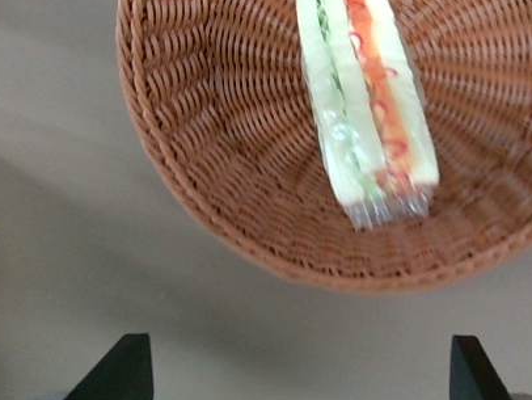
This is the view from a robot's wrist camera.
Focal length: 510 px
The sandwich stays put; if you carried the basket at (195, 175) there, would you move it right or left across the image?
A: right
B: left
-> A
Does a forward move of 7 cm leave the gripper's fingertips short of the basket at (195, 175)?
A: Yes
B: No
-> A
Which vertical image direction gets the gripper lined up with the sandwich?
A: up
B: down
-> A
Ignoring horizontal offset, is the sandwich down or up from the basket at (195, 175) in the frame?
A: down
B: up
-> B
